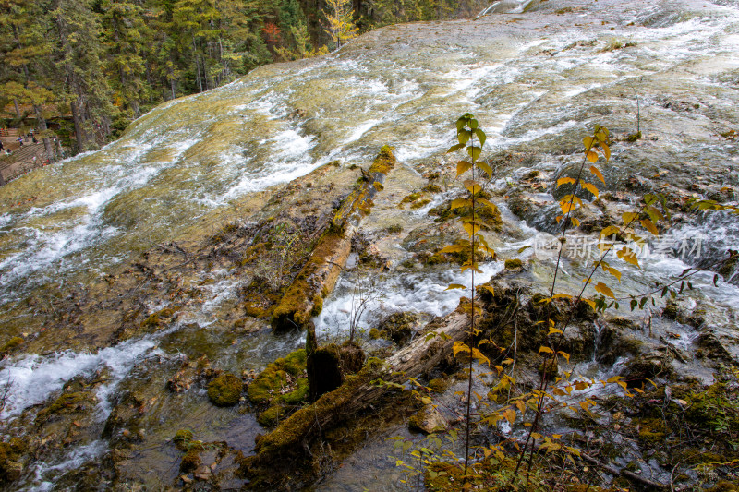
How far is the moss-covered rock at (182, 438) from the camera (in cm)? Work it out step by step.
Edges: (188, 429), (177, 448)
True span ~ 21.4 cm
Apparent span = sqrt((188 - 177)**2 + (448 - 429)**2) = 22 px
Focal length ~ 360 px
Distance from the camera = focal length * true span / apparent span = 360 * 21.4 / 22 = 350.2 cm
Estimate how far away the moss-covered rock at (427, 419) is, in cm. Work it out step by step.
Edges: (408, 422), (447, 422)
True span ~ 34.7 cm
Apparent span = 447 - 408 = 39 px
Distance from the camera = focal length * true span / apparent span = 360 * 34.7 / 39 = 320.3 cm
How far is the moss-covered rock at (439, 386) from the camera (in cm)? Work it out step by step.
Edges: (427, 385), (449, 385)
True span ~ 21.7 cm
Apparent span = 449 - 427 = 22 px
Distance from the camera = focal length * true span / apparent span = 360 * 21.7 / 22 = 355.1 cm
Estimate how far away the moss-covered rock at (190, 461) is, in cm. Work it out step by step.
Edges: (190, 448), (190, 471)
True span ~ 20.2 cm
Apparent span = 471 - 448 = 23 px
Distance from the camera = focal length * true span / apparent span = 360 * 20.2 / 23 = 316.2 cm
